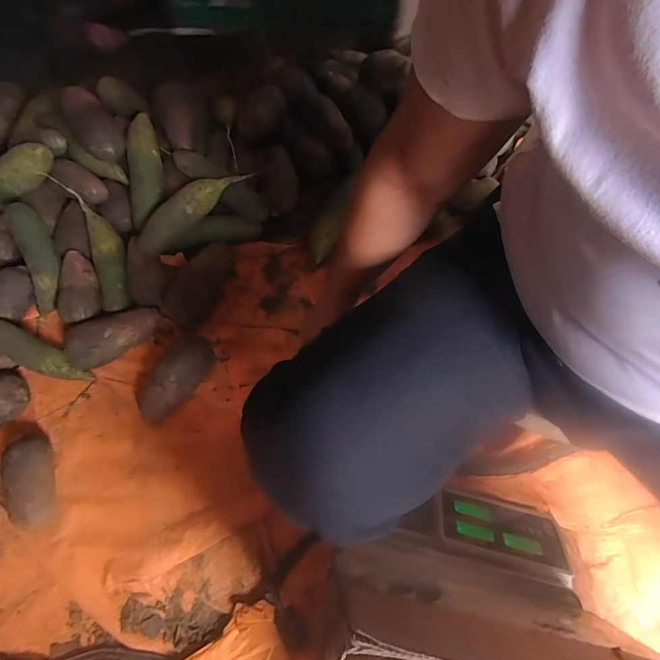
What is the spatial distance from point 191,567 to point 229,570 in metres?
0.06

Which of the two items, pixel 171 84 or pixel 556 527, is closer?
pixel 556 527

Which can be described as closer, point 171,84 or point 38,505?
point 38,505

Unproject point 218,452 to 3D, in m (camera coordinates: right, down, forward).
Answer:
(-0.187, 0.205, 0.636)

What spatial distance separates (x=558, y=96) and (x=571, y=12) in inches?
1.13

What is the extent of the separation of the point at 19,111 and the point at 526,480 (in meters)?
1.20

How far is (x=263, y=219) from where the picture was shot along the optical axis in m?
0.74

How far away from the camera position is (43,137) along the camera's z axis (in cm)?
66.1

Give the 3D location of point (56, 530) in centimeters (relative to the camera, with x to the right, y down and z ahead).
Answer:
(-43.2, 31.7, 60.1)

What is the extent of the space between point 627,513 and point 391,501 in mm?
595

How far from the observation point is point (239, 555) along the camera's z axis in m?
0.61

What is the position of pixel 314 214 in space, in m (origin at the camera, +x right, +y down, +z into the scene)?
(-0.032, -0.231, 0.760)

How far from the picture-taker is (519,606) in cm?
47.9

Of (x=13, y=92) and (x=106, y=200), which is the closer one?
(x=106, y=200)

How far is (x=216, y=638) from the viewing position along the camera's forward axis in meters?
0.56

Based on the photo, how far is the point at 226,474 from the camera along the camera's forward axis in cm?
63.1

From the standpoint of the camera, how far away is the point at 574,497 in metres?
0.63

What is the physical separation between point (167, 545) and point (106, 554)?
9.6 cm

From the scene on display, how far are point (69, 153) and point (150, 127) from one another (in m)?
0.16

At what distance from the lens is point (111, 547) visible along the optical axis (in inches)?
23.56

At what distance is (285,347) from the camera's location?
712 millimetres

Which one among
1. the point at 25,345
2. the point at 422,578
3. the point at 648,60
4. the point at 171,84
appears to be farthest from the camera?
the point at 171,84

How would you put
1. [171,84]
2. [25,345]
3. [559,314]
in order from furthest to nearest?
[171,84] > [25,345] > [559,314]
